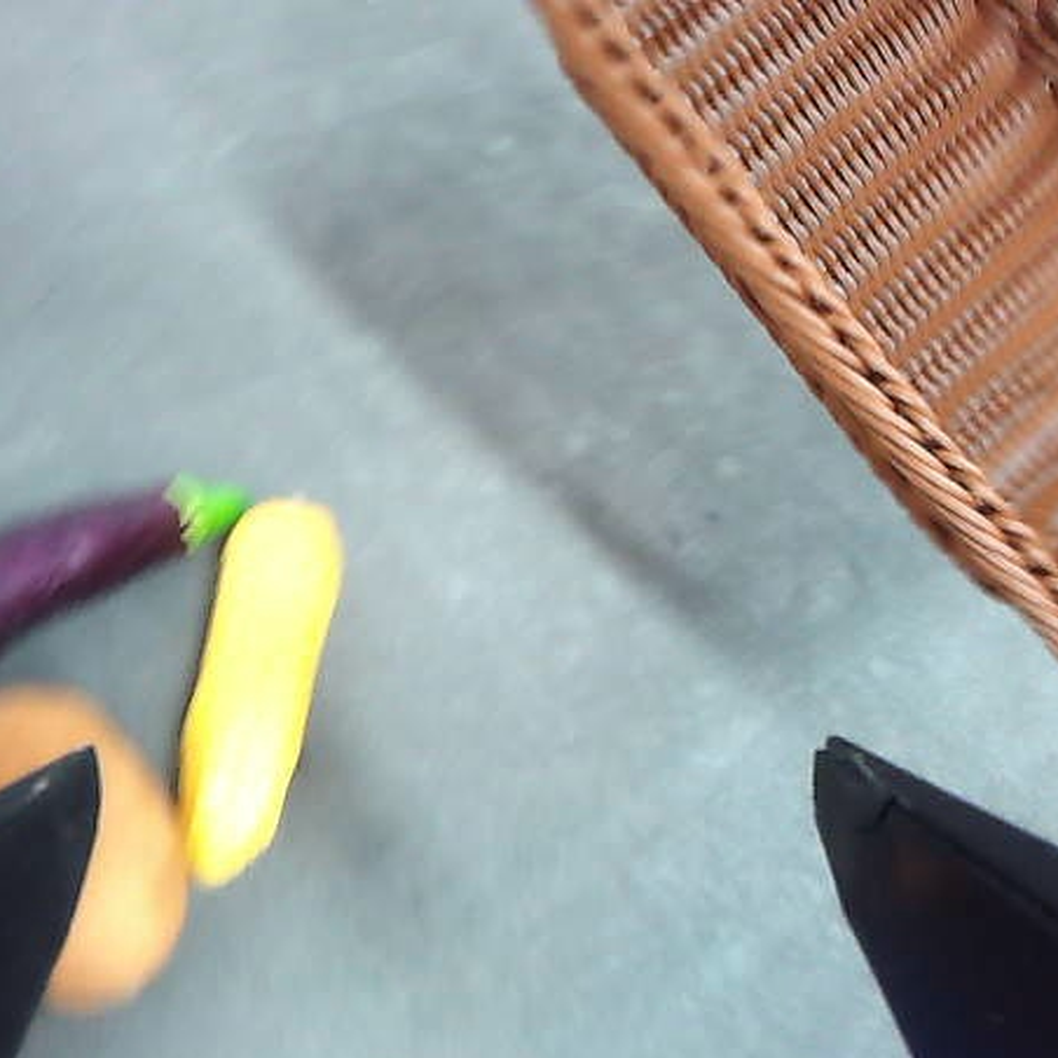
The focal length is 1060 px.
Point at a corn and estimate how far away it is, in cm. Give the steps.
Location: (258, 679)
Edges: (211, 885), (296, 499)
Size in pixels = sqrt((296 - 211)^2 + (885 - 499)^2) = 395 px
Real size ≈ 14.0 cm
Depth = focal length * real size / size in pixels = 1060 * 14.0 / 395 = 37.6 cm
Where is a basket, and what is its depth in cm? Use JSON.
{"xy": [958, 282], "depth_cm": 36.1}
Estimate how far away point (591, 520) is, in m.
0.458
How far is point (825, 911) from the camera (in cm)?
38.4
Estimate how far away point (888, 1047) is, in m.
0.362
